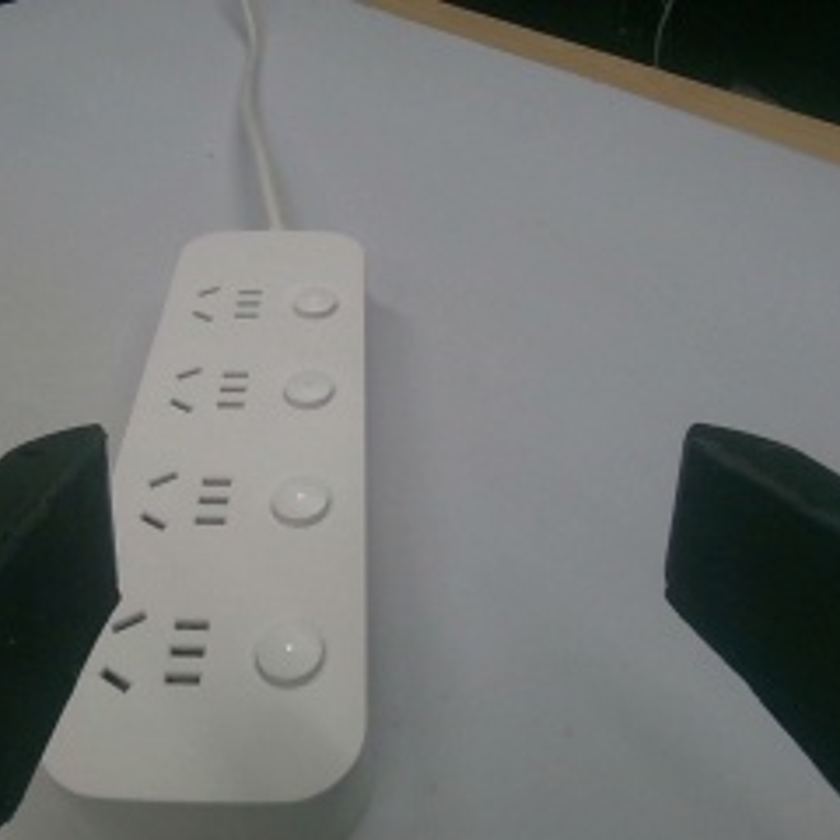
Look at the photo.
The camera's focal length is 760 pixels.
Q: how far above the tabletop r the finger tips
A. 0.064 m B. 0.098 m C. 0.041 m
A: B. 0.098 m
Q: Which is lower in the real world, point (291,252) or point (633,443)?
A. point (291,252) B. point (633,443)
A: B. point (633,443)
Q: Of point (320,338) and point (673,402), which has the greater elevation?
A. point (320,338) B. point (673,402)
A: A. point (320,338)
